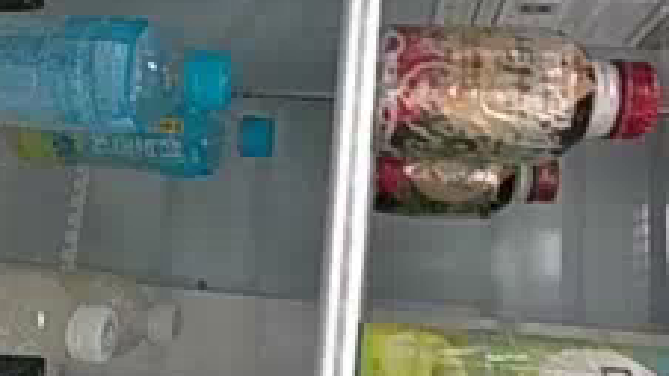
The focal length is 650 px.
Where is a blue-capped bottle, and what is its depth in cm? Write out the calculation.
Position in the image: (81, 72)
Endpoints: (42, 16), (42, 125)
Apparent span = 125 - 16 = 109 px
Real span ≈ 5.7 cm
Distance = focal length * real span / apparent span = 650 * 5.7 / 109 = 34.0 cm
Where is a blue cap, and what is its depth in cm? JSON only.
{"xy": [208, 66], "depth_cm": 33.7}
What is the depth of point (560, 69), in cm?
28.1
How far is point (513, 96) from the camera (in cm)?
28.2
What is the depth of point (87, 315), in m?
0.345
